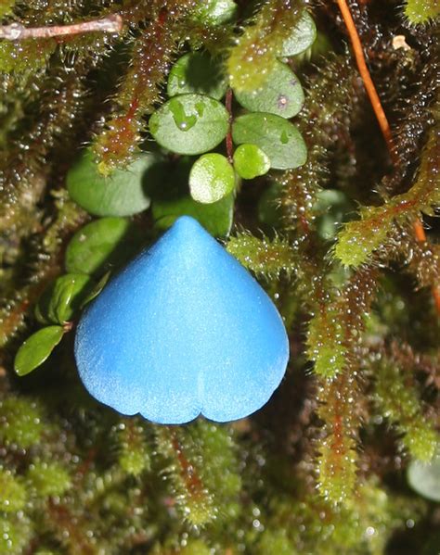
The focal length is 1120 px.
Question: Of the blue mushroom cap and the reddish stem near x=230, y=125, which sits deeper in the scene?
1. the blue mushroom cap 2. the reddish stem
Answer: 2

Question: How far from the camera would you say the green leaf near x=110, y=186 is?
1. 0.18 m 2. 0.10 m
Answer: 1

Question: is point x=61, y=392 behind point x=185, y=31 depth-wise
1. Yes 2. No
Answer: 1

